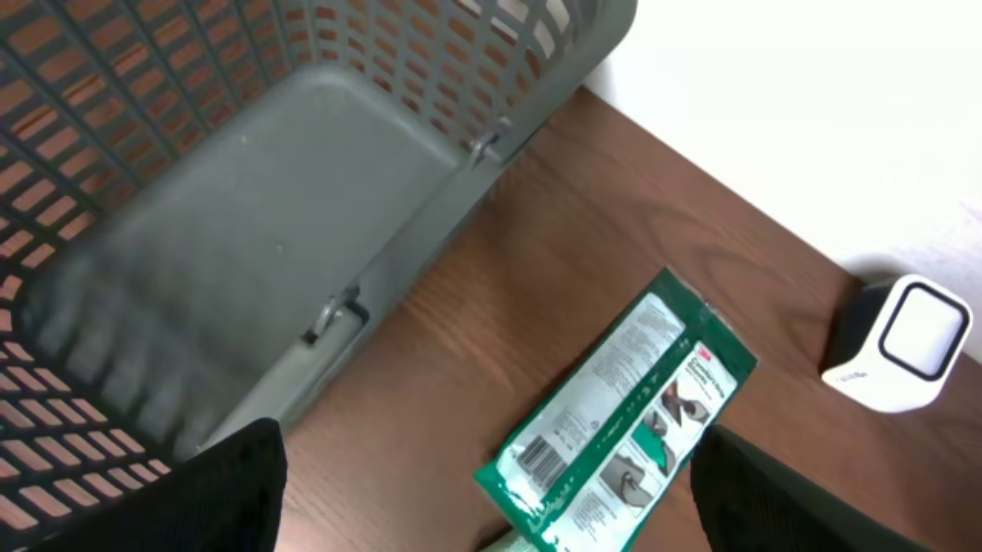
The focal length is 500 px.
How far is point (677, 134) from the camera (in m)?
0.58
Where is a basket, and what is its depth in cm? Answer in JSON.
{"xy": [322, 121], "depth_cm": 50.5}
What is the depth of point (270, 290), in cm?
44.5
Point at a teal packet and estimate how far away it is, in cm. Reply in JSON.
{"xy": [580, 473], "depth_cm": 42.6}
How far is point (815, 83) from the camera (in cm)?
45.1
